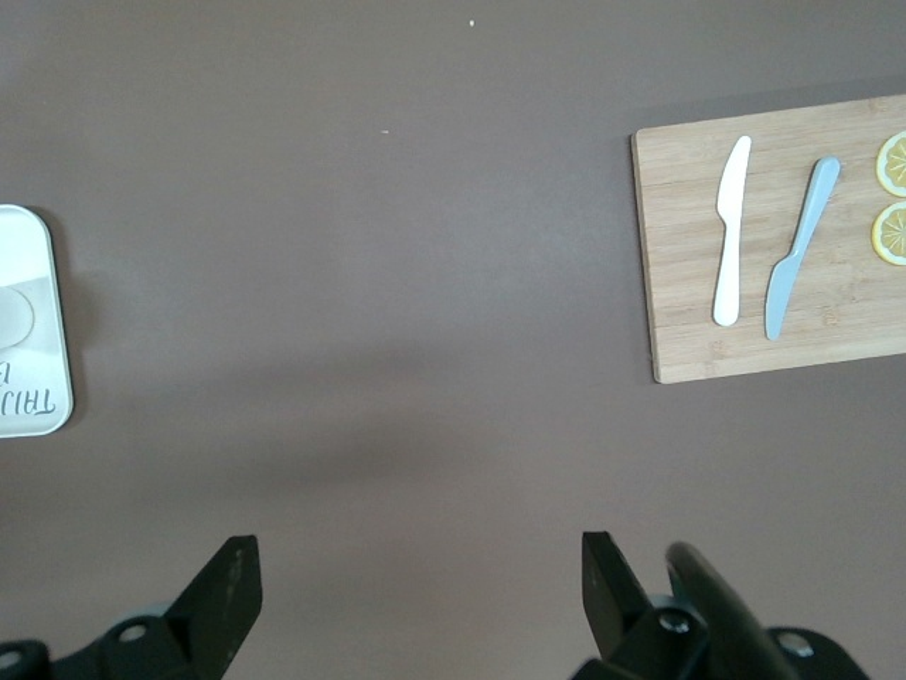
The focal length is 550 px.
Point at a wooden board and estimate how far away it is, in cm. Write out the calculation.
Location: (847, 303)
Edge pixels: (765, 113), (796, 365)
Apparent size = sqrt((796 - 765)**2 + (365 - 113)**2) = 254 px
Actual size ~ 23.7 cm
Depth = focal length * actual size / apparent size = 550 * 23.7 / 254 = 51.3 cm
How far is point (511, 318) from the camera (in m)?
0.528
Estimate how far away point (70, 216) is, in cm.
51.8
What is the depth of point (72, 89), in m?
0.507
